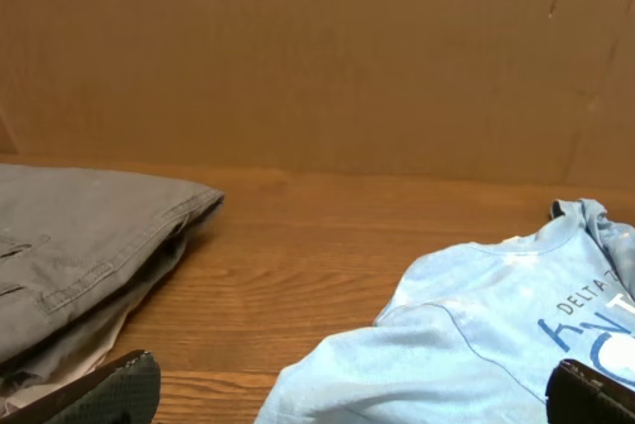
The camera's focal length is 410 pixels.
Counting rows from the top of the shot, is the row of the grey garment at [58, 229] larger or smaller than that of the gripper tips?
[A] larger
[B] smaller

[B] smaller

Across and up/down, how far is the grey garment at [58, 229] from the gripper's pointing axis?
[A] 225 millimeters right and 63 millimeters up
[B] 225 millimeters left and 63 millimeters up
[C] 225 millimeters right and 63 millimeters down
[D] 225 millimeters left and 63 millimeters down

[D] 225 millimeters left and 63 millimeters down

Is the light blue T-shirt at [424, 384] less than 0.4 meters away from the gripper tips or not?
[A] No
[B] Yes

[B] Yes

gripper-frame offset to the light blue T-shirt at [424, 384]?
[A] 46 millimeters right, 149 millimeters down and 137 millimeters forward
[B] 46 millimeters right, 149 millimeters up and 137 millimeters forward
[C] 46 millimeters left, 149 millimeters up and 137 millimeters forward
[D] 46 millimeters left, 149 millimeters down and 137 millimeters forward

[A] 46 millimeters right, 149 millimeters down and 137 millimeters forward

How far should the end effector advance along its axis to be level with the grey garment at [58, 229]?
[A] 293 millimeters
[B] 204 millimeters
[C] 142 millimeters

[B] 204 millimeters

